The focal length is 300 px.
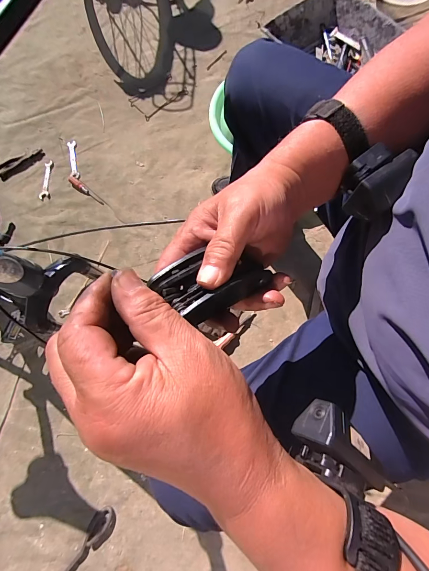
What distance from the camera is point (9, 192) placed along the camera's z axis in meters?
0.972

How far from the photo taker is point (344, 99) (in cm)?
24.9

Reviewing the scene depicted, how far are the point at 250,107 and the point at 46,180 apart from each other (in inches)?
32.02

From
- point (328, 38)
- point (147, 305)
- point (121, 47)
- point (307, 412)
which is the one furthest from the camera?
point (121, 47)

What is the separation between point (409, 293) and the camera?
8.41 inches

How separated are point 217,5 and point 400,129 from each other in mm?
1305

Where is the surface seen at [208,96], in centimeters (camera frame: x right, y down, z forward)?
(-2.1, -66.1, 105.2)

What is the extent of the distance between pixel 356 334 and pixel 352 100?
20.8 centimetres

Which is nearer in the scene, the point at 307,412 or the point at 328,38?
the point at 307,412

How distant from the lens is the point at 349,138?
0.245m

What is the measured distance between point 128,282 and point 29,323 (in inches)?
16.24

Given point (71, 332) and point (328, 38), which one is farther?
point (328, 38)

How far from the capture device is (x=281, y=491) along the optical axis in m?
0.146

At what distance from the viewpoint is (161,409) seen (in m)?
0.129

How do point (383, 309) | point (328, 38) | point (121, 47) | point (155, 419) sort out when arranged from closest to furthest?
point (155, 419)
point (383, 309)
point (328, 38)
point (121, 47)

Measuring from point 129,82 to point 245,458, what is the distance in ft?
4.244

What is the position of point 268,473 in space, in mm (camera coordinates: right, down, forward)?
(26, 92, 146)

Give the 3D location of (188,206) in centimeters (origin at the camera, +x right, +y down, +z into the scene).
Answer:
(-7.9, -24.2, 92.1)

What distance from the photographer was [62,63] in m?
1.121

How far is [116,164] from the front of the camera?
0.990 meters

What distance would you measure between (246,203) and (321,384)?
247mm

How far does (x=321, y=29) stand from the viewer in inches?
40.03
